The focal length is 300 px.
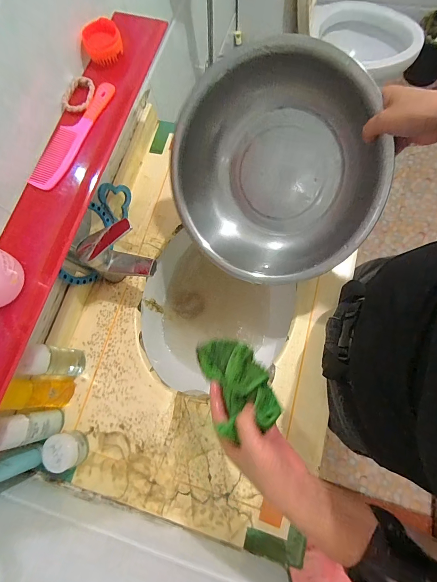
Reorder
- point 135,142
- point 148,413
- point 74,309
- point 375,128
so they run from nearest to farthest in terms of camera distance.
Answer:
1. point 375,128
2. point 148,413
3. point 74,309
4. point 135,142

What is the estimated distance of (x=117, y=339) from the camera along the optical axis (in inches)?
23.91

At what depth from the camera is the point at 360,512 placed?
0.302 meters

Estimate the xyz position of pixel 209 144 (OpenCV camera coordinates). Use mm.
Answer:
(-17, -265, 550)

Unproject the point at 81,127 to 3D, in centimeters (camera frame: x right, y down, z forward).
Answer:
(-20.3, -24.3, 45.2)

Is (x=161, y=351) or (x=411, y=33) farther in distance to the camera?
(x=411, y=33)

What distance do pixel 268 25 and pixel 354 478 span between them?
177.2 cm

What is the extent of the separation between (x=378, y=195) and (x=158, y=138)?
53.3 cm

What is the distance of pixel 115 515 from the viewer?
494 mm

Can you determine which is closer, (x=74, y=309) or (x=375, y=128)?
(x=375, y=128)

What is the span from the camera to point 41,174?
1.456ft

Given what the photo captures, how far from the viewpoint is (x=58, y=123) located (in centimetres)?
46.5

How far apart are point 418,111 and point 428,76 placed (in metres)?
1.580

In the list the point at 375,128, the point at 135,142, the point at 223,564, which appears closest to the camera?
the point at 375,128

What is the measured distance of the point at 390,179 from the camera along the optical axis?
15.88 inches

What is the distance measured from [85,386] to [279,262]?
44.0cm

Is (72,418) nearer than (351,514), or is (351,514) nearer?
(351,514)

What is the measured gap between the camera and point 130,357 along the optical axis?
594mm

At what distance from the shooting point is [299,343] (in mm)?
574

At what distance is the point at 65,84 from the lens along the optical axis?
0.476 metres

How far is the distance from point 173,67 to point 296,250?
638mm

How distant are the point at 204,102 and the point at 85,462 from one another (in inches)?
25.92

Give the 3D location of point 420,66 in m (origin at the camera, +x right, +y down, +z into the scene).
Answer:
(0.931, -1.033, 1.398)
